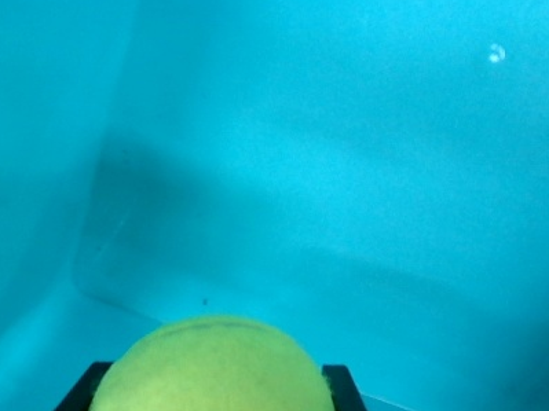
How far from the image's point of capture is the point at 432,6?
0.166m

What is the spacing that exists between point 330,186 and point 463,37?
0.067 m

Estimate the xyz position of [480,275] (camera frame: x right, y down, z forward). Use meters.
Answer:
(0.082, 0.028, 0.214)

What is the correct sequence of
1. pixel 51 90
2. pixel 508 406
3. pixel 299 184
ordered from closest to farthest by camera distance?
pixel 51 90
pixel 299 184
pixel 508 406

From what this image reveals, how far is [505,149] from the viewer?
0.614 ft

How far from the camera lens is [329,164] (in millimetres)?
195

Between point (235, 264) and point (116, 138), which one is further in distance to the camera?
point (235, 264)

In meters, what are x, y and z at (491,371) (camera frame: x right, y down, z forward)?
(0.095, 0.073, 0.237)

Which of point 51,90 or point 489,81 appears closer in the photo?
point 51,90

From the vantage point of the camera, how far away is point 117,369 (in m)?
0.131

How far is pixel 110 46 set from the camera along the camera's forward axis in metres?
0.168

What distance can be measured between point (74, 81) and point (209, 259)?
3.58 inches

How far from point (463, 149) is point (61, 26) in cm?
13.6

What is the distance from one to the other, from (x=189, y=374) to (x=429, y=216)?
0.117 metres

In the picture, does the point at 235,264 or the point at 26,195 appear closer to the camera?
the point at 26,195

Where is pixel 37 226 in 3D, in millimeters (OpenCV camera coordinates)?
(-81, 7, 178)

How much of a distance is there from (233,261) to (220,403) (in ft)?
0.342

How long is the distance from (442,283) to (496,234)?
0.029 meters

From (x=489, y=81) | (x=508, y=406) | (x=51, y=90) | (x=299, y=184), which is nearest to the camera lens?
(x=51, y=90)

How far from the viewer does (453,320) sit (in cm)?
22.5

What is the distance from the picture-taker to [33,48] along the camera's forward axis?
13.5 cm

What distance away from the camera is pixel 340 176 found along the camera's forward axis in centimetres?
19.7

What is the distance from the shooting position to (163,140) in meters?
0.195
